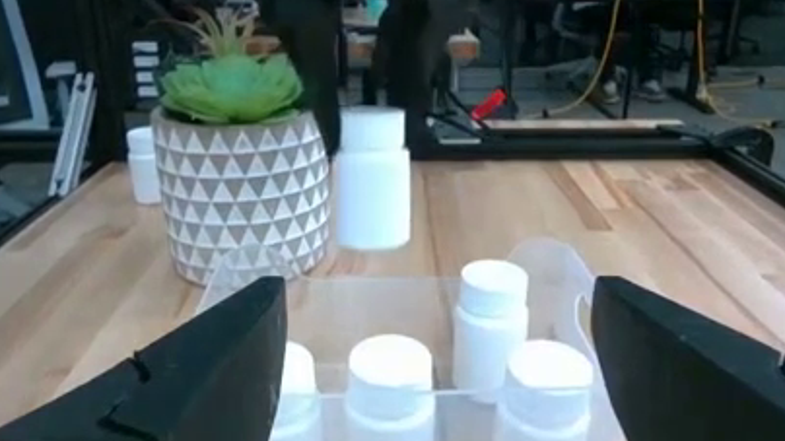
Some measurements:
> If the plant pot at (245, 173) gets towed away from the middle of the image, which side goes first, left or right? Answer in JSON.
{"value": "left"}
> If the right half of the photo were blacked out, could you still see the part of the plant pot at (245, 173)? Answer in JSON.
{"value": "yes"}
